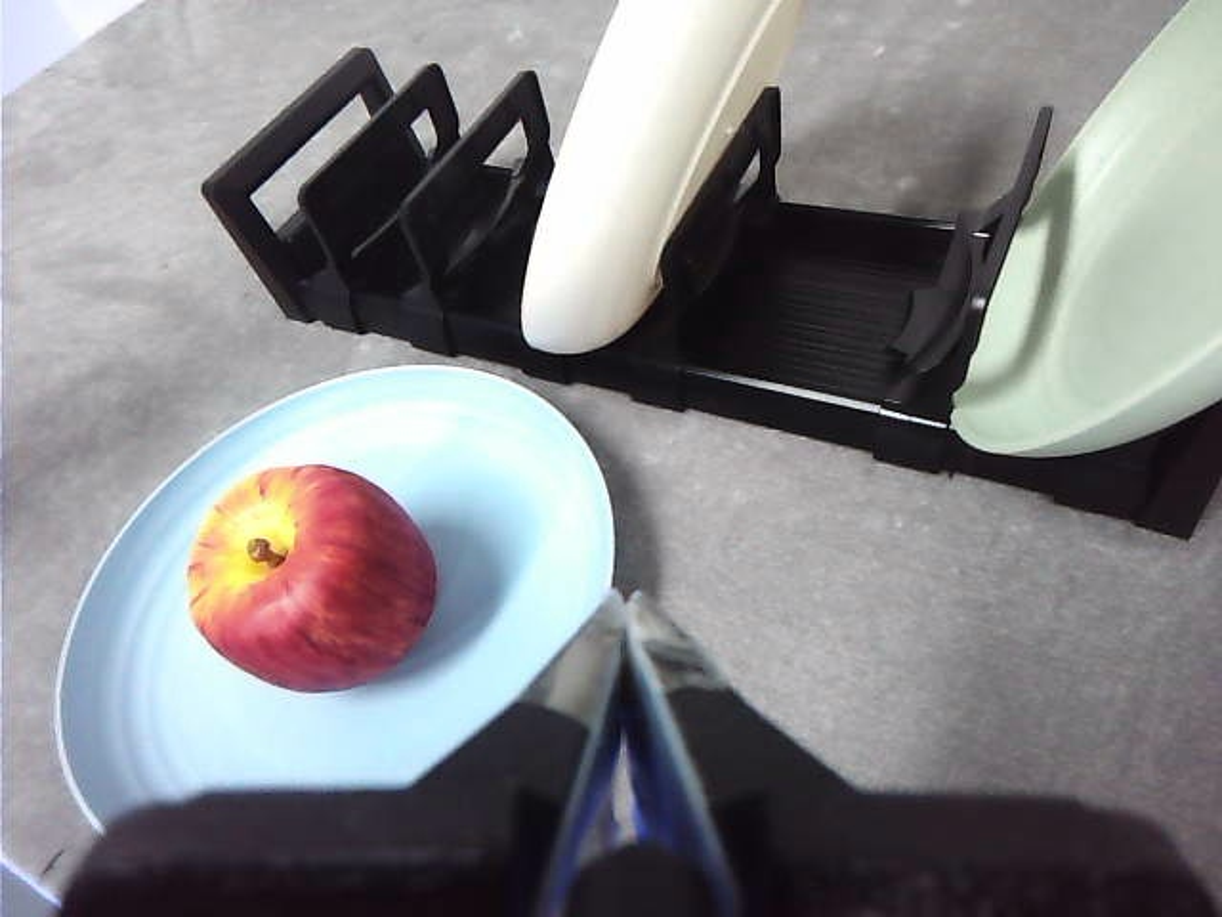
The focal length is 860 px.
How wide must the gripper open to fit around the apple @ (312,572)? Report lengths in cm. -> ~7.5 centimeters
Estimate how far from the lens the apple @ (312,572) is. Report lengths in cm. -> ~24.5 centimeters
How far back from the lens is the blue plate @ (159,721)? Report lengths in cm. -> ~29.7 centimeters
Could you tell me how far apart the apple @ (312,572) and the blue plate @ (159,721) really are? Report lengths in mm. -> ~105 millimeters
